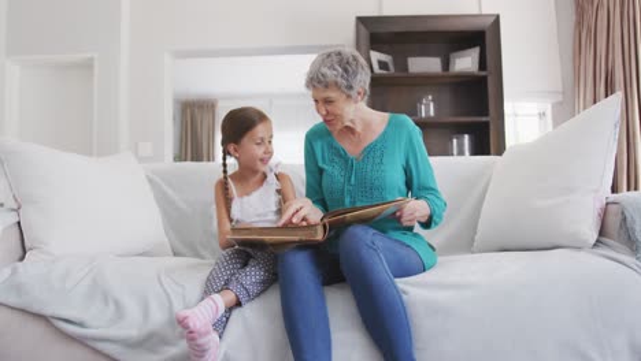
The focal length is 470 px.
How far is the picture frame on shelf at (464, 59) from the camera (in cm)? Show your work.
Opposite edges: (449, 59), (479, 59)
Physical size ≈ 21.7 cm
Apparent size = 479 − 449 = 30 px
Distance = focal length × physical size ÷ apparent size = 470 × 21.7 ÷ 30 = 340.0 cm
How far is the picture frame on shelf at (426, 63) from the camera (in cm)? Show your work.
Opposite edges: (407, 64), (441, 64)
Physical size ≈ 25.3 cm
Apparent size = 441 − 407 = 34 px
Distance = focal length × physical size ÷ apparent size = 470 × 25.3 ÷ 34 = 349.7 cm
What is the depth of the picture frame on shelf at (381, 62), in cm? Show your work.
Opposite edges: (370, 61), (393, 61)
Physical size ≈ 16.1 cm
Apparent size = 393 − 370 = 23 px
Distance = focal length × physical size ÷ apparent size = 470 × 16.1 ÷ 23 = 329.0 cm
